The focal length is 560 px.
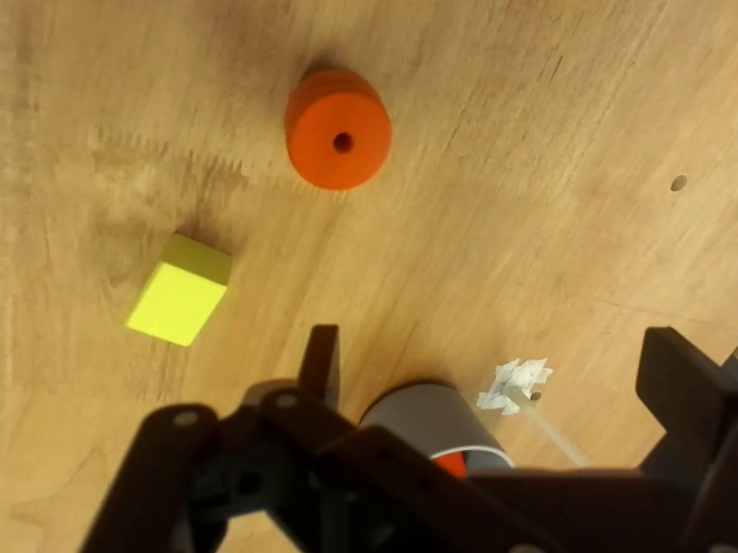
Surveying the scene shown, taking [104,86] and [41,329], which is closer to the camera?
[104,86]

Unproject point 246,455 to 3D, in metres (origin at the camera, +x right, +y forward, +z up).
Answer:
(-0.024, 0.111, -0.035)

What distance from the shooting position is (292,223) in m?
0.25

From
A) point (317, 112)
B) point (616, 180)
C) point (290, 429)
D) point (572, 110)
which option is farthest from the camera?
point (616, 180)

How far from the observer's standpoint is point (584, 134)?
271 mm

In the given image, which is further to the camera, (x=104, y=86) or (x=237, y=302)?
(x=237, y=302)

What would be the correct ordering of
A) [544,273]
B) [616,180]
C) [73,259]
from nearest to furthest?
[73,259] < [616,180] < [544,273]

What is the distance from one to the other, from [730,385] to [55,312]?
0.25 meters

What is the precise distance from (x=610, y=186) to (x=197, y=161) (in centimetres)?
20.6

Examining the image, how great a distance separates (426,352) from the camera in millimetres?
323

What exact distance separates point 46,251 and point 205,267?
0.06m

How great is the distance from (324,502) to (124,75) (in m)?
0.17

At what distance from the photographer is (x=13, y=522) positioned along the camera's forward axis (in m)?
0.31

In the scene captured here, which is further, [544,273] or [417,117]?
[544,273]

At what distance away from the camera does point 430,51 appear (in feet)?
0.75

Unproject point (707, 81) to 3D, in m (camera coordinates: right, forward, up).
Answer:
(0.166, 0.273, 0.096)

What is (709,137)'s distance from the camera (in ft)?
0.96

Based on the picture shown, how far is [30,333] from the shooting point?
24.9 centimetres

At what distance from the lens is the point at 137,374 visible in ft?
0.91

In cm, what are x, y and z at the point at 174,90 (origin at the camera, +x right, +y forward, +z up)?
(-7.2, 21.0, 6.9)

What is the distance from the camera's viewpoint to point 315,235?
260 mm

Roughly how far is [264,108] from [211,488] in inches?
6.19

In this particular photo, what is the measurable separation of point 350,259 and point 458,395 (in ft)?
0.39
